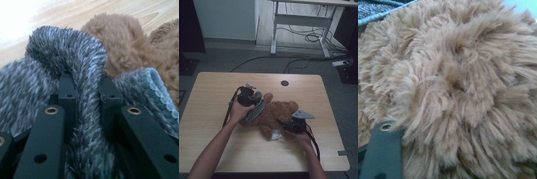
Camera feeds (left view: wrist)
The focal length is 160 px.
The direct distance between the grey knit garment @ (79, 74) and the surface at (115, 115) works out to 3.3cm.
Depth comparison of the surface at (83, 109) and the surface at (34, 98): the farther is the surface at (34, 98).
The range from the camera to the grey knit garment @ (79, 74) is 9.9cm.
